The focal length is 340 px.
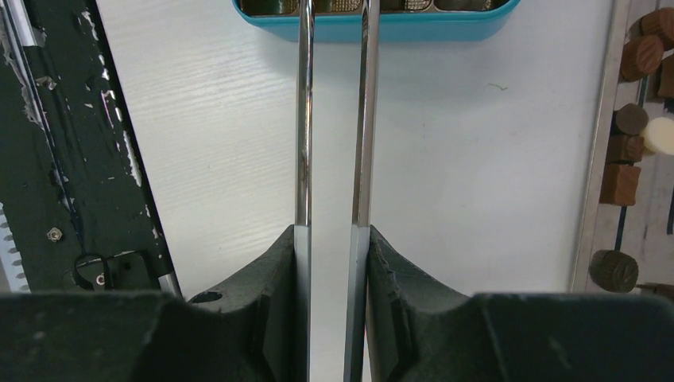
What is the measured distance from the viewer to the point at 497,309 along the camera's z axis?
3.4 cm

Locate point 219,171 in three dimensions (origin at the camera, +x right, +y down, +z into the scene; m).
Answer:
(-0.097, -0.017, 0.288)

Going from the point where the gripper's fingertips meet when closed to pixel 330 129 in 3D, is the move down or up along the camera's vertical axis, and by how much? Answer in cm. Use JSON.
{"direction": "up", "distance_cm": 7.0}

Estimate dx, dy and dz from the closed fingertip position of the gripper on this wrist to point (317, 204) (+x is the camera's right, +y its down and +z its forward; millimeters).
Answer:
(-13, -6, 142)

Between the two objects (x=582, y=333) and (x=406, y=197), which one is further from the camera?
(x=406, y=197)

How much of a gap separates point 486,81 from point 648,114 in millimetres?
146

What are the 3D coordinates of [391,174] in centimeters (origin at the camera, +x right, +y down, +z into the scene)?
(4.8, -1.5, 29.2)

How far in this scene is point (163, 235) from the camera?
0.948ft

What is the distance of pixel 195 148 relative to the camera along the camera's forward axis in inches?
11.28

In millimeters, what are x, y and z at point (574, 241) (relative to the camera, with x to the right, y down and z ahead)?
(210, 43, 300)

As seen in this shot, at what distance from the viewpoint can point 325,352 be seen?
0.296 meters

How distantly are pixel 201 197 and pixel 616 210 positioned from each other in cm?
35.9

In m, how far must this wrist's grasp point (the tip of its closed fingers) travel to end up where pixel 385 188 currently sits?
0.151

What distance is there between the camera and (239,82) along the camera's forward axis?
285 millimetres

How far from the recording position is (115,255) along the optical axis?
0.935 ft

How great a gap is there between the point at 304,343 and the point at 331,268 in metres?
0.177

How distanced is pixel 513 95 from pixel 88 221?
0.373 metres

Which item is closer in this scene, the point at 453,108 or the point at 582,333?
the point at 582,333

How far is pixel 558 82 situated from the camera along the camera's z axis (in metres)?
0.294

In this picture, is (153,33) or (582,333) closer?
(582,333)

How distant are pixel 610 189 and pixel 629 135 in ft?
0.150

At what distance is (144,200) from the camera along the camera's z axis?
0.286 meters

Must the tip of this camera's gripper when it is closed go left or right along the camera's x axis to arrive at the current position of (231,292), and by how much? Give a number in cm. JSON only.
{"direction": "left", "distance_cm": 2.1}

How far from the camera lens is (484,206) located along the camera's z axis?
29.6cm

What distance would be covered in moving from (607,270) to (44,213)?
0.476 m
